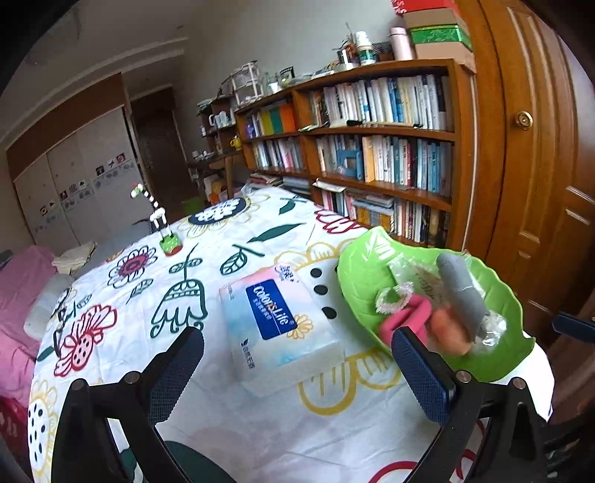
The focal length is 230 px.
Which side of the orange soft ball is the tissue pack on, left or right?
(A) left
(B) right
A
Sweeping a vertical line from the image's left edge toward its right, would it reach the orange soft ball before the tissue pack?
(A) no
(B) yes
A
